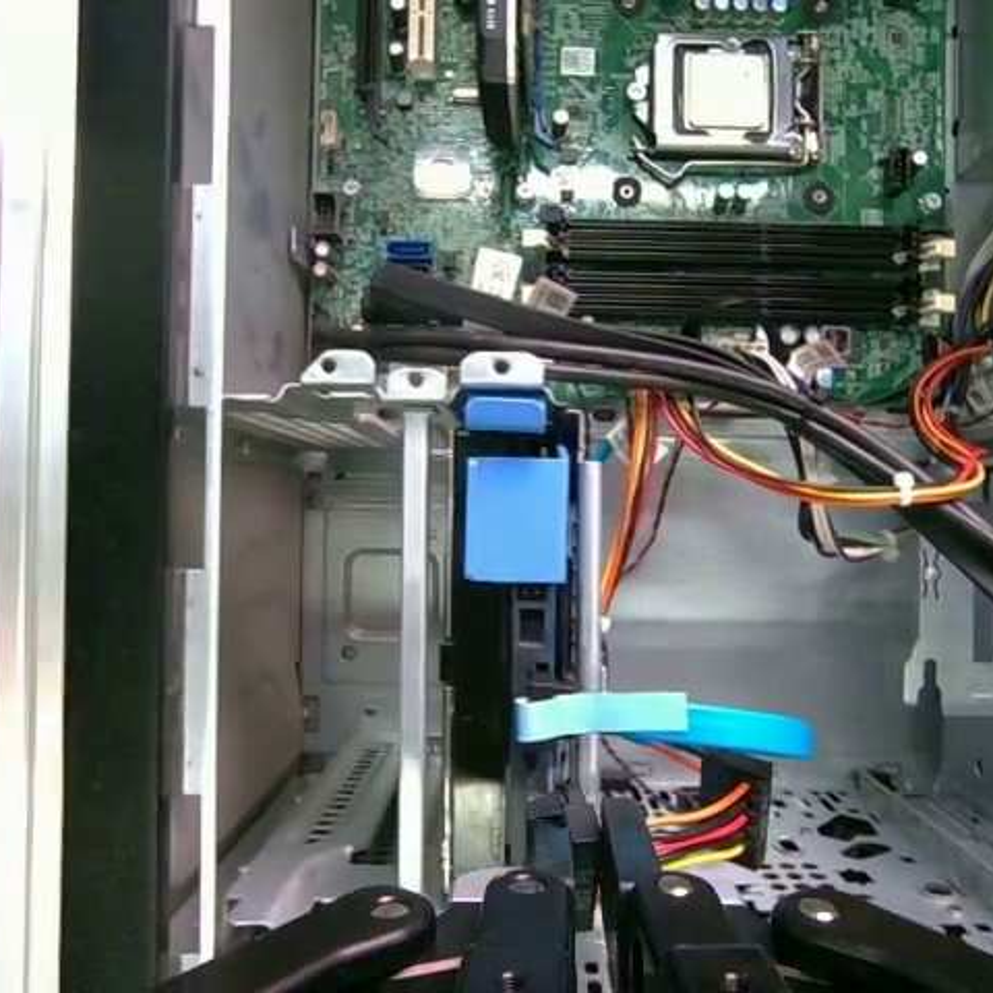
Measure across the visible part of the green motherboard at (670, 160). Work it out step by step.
Real span ~ 24.8 cm
Edges: (313, 160), (944, 160)
Apparent span = 944 - 313 = 631 px
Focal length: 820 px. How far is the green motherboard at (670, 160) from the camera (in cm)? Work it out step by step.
Depth = focal length * real span / apparent span = 820 * 24.8 / 631 = 32.2 cm
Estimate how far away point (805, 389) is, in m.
0.271
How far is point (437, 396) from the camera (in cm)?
17.2
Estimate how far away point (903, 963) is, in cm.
9.5
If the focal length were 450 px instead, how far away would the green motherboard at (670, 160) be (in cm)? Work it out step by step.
Depth = focal length * real span / apparent span = 450 * 24.8 / 631 = 17.7 cm
